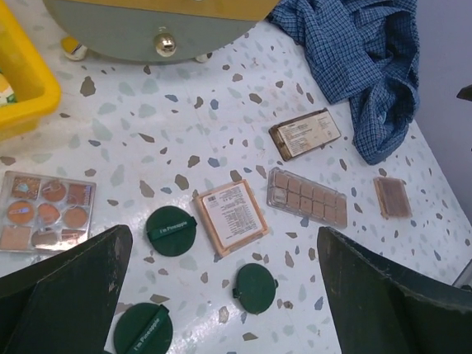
<question>If the gripper were directly over the palette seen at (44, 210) but should be over the round green disc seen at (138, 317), which way should it shift to correct the error, right or left?</question>
<answer>right</answer>
<question>Which way does the round green disc slide in the picture if it's pulled toward the palette, right or left?</question>
<answer>left</answer>
